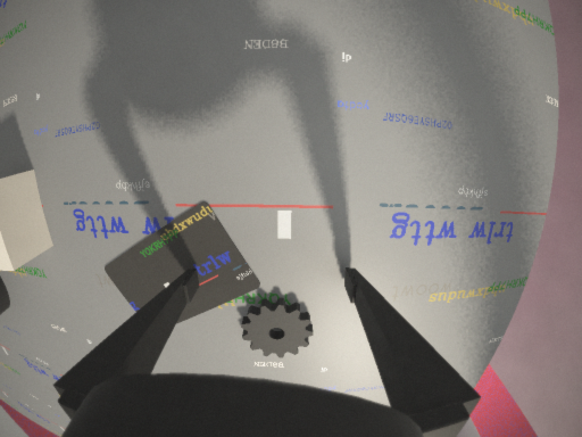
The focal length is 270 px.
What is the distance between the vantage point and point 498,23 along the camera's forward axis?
0.318 feet

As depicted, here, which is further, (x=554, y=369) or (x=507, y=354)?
(x=507, y=354)

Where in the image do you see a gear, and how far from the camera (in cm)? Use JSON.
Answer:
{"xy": [276, 319], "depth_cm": 14.2}

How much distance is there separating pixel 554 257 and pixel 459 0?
0.517 metres

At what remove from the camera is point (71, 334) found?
0.162 m

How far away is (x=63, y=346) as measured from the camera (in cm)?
16.8

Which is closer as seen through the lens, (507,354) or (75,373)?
(75,373)

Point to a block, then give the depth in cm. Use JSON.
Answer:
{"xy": [21, 221], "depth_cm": 10.9}

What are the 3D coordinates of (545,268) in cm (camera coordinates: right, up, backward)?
(50.0, -9.7, -36.9)

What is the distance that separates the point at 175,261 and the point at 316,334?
0.302ft

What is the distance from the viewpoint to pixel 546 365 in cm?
31.2

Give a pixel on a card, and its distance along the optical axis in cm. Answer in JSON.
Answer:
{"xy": [182, 253], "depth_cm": 13.7}

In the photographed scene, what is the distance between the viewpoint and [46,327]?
0.162 metres

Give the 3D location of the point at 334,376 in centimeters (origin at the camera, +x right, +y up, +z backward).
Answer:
(3.0, -10.9, -16.7)

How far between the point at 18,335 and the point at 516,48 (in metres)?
0.489

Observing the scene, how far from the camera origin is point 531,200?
5.10 inches

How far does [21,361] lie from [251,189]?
37.5 cm

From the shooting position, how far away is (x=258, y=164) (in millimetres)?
124

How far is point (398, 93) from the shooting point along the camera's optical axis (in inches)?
4.48

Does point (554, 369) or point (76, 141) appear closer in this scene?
point (76, 141)
